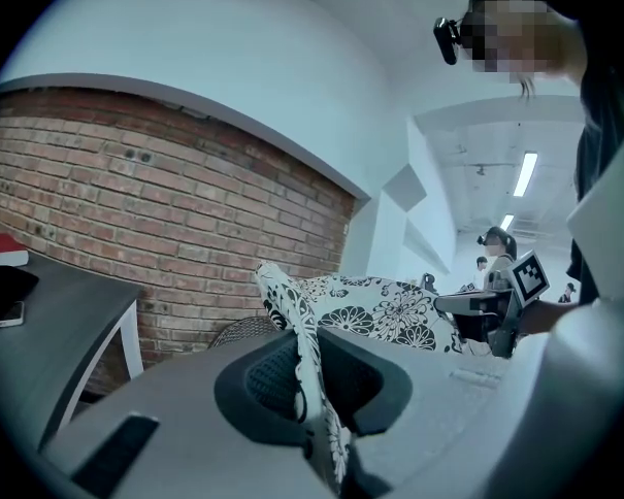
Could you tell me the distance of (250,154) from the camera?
15.13 inches

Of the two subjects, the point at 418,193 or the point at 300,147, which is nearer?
the point at 300,147

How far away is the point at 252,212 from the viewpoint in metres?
0.440

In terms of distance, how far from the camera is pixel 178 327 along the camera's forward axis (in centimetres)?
40.8

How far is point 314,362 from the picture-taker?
0.088m

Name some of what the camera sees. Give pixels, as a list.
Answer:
- wicker chair (238, 332)

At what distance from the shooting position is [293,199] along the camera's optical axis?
492 millimetres

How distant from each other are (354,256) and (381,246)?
0.157 metres

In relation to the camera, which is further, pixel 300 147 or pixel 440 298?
pixel 300 147

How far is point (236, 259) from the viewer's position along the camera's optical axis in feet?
1.502

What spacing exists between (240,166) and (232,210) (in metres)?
0.128

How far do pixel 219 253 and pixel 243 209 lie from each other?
15.0cm

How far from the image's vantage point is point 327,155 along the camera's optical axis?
1.626ft

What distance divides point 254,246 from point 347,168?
17.68 inches

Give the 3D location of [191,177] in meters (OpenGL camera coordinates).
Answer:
(-0.319, 0.190, -0.328)

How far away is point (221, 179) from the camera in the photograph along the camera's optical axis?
14.52 inches

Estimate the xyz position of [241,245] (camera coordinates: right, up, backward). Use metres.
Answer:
(-0.216, 0.011, -0.455)

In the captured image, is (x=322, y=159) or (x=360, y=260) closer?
(x=322, y=159)
